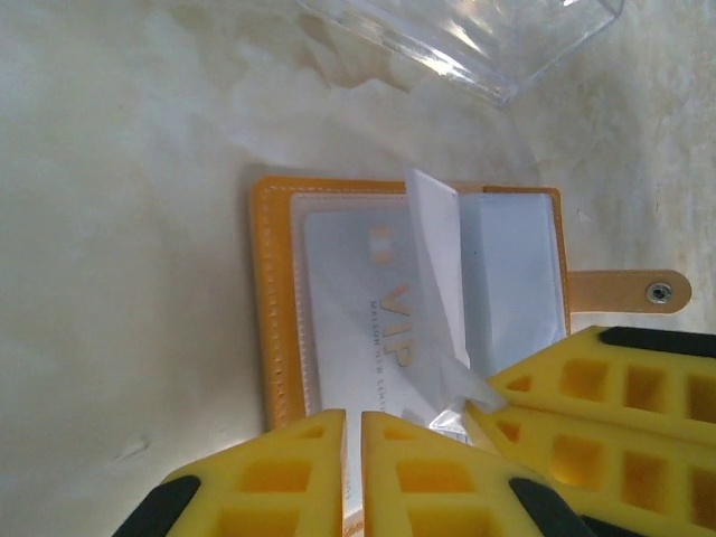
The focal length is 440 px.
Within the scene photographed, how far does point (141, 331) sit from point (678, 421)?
11.4 cm

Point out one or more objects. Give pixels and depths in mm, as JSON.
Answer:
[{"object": "flat orange-tan leather-like card holder", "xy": [274, 291], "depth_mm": 116}, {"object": "pale whitish-grey credit card", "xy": [358, 324], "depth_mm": 132}]

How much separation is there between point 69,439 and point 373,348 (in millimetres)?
80

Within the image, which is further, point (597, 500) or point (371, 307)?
point (371, 307)

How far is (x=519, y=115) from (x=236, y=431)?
173 millimetres

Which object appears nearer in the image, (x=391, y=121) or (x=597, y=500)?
(x=597, y=500)

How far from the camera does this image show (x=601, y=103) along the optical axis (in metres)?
0.247

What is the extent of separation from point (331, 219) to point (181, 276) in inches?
1.75

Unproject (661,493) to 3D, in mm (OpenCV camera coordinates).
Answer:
(59, 42, 82)

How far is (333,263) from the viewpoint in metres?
0.127

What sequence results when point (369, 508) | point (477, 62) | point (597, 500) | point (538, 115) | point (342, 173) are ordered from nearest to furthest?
point (369, 508)
point (597, 500)
point (342, 173)
point (477, 62)
point (538, 115)

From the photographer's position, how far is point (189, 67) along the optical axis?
10.6 cm

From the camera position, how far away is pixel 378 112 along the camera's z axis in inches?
5.64

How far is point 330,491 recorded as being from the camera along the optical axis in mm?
61

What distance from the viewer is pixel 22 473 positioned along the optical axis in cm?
8.6

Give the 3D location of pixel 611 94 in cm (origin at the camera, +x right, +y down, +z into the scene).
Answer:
(15.3, -10.4, 25.5)

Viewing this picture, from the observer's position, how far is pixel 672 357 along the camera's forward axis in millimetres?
95

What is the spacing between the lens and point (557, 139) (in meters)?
0.216
